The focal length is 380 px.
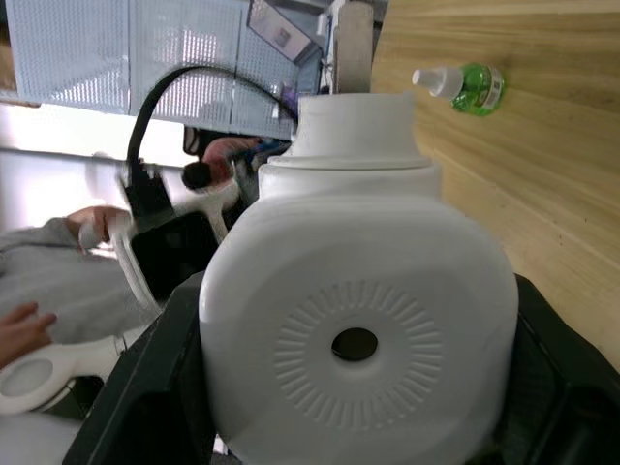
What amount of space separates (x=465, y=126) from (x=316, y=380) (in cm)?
39.8

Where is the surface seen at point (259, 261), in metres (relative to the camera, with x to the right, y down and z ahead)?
(-0.008, 0.005, 0.062)

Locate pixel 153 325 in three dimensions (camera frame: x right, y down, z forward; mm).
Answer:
(-28, 17, 69)

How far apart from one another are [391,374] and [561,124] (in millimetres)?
308

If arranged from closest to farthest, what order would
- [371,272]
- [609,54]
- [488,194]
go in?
[371,272] < [609,54] < [488,194]

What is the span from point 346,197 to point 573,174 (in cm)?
29.0

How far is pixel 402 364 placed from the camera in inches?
2.66

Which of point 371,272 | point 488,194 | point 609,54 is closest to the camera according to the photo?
point 371,272

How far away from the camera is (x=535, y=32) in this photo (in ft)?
1.029

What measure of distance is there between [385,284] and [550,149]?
0.307 meters

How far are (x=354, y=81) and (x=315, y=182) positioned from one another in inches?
0.93

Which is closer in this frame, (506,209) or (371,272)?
(371,272)

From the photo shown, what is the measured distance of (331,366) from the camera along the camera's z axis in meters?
0.068

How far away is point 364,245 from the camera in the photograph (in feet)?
0.203

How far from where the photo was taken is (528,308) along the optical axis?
71mm

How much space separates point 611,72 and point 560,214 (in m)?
0.102

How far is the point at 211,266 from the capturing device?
0.066 meters

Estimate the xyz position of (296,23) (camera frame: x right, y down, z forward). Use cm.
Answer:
(-3.4, -64.1, 114.4)

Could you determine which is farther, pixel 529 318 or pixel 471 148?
pixel 471 148

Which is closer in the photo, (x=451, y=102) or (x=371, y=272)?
(x=371, y=272)

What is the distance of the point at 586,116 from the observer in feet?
0.888

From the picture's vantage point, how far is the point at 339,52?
0.237 ft

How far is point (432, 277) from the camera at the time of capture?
0.207 feet
